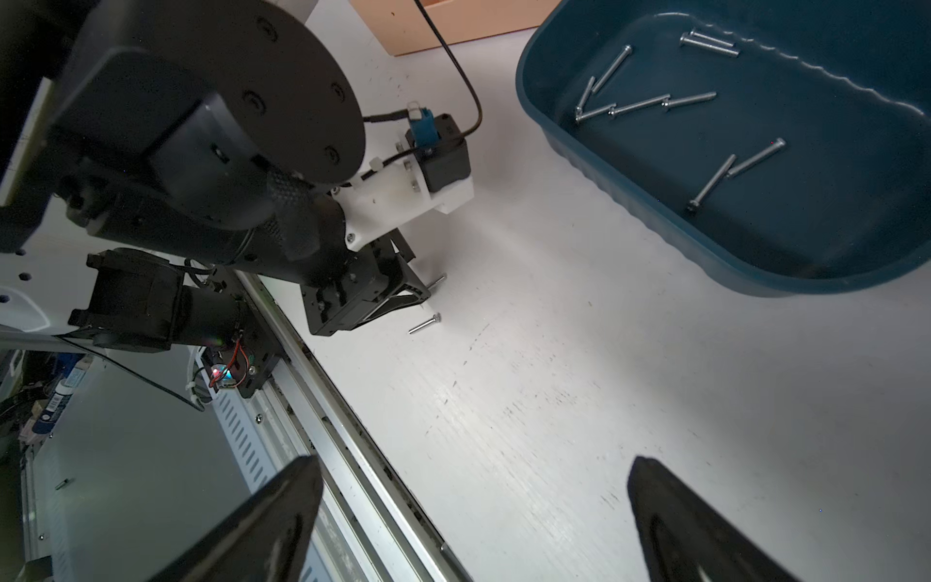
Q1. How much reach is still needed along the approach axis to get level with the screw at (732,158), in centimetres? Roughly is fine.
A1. Approx. 18 cm.

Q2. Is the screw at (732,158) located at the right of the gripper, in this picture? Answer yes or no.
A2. Yes.

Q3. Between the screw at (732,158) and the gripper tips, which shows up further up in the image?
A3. The screw at (732,158).

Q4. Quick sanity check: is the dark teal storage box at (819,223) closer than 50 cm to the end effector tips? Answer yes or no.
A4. Yes.

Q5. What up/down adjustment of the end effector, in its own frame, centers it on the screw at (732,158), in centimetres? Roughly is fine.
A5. 6 cm up.

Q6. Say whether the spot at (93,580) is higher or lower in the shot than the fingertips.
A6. Lower.

